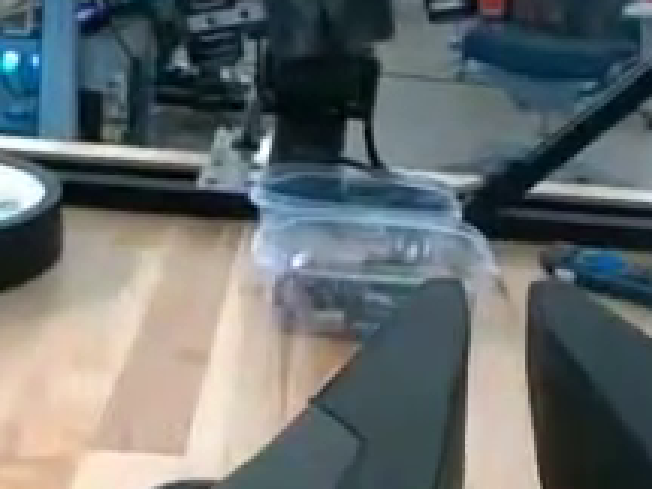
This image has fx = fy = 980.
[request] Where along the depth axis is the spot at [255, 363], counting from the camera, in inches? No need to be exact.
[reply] 22in
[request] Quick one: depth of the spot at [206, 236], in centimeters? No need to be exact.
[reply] 74cm
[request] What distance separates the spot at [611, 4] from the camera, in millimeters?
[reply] 3305mm
